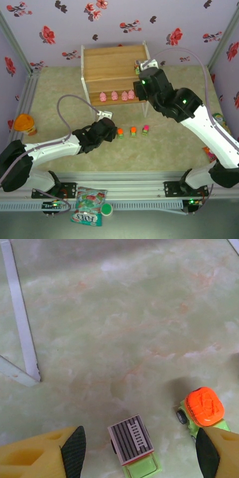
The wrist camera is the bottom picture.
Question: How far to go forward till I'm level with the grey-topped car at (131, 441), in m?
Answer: 0.035 m

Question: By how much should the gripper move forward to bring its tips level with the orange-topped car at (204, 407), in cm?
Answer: 5.7 cm

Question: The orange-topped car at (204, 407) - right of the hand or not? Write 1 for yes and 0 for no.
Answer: 1

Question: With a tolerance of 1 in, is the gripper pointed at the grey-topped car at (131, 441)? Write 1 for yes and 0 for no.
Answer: 0

